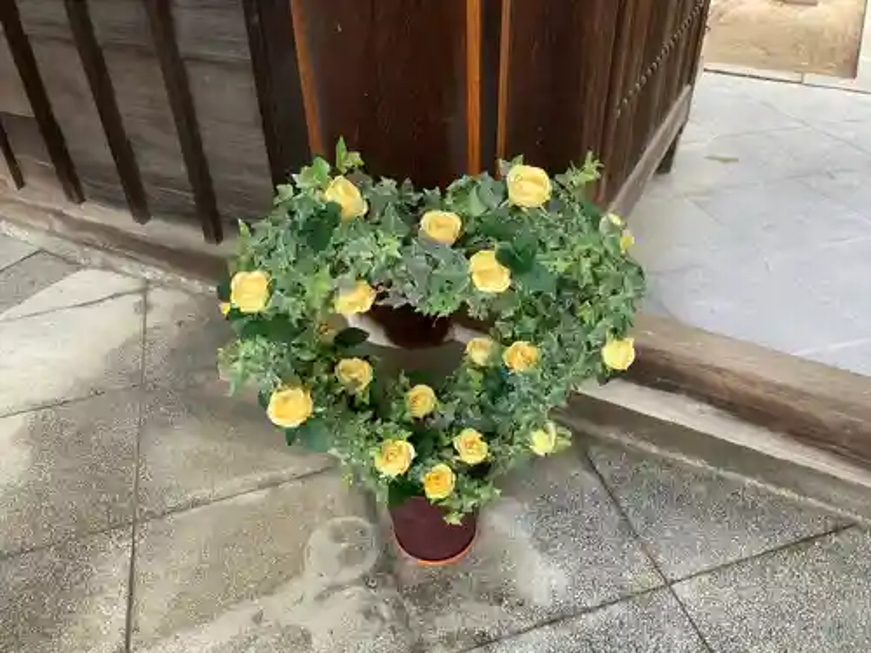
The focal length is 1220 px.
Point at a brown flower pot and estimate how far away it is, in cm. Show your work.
Position in the image: (431, 531)
Endpoints: (391, 516), (471, 547)
Apparent size = sqrt((471 - 391)^2 + (547 - 516)^2) = 86 px
Actual size ≈ 13.6 cm
Distance from the camera = focal length * actual size / apparent size = 1220 * 13.6 / 86 = 192.9 cm
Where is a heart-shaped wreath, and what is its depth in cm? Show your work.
Position in the image: (439, 274)
Endpoints: (223, 350), (638, 298)
Apparent size = sqrt((638 - 223)^2 + (350 - 298)^2) = 418 px
Actual size ≈ 57.4 cm
Distance from the camera = focal length * actual size / apparent size = 1220 * 57.4 / 418 = 167.5 cm
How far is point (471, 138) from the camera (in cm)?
196.0
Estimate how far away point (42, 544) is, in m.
2.03
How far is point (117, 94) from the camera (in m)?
2.34
